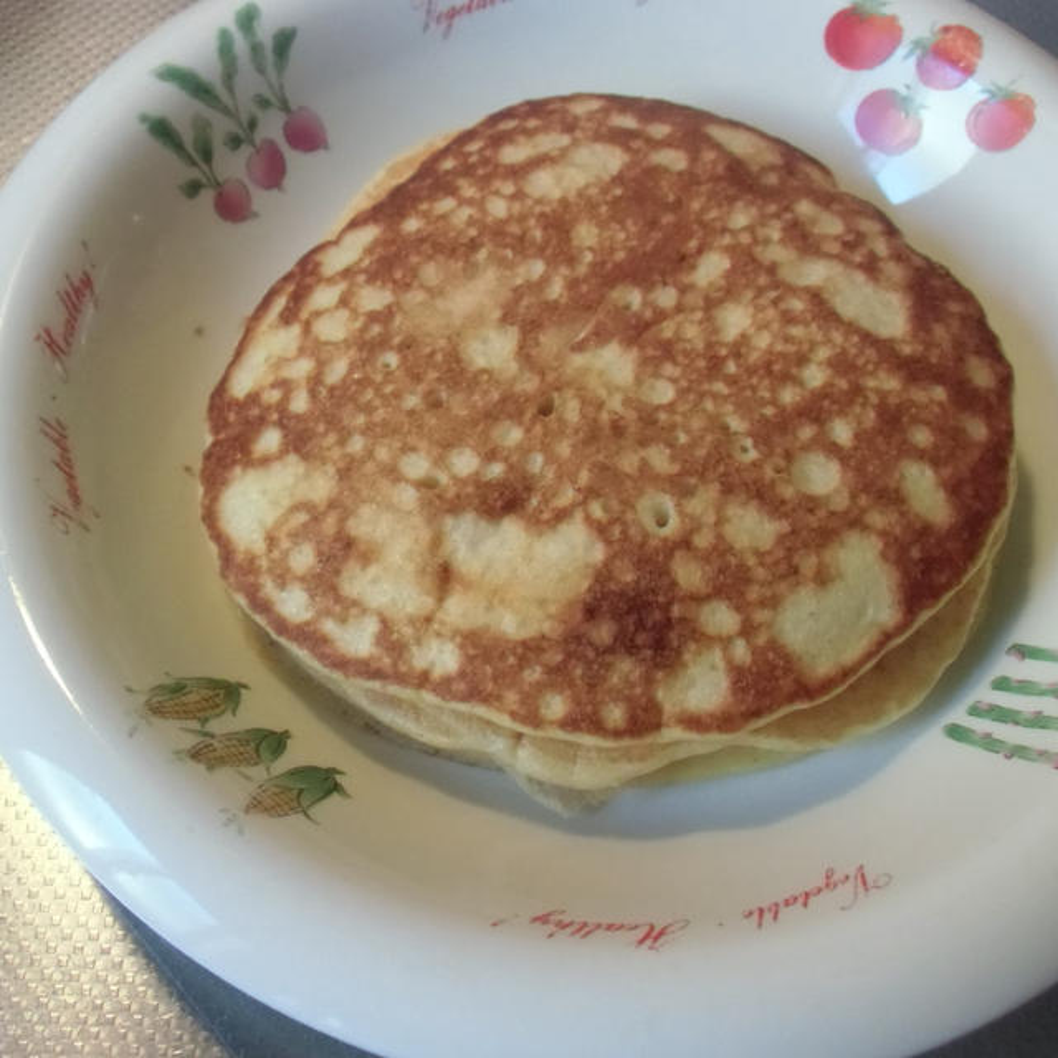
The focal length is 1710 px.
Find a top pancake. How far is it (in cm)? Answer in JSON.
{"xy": [612, 433], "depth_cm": 28.5}
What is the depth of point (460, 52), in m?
0.351
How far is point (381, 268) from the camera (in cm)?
31.2
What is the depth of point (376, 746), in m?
0.291
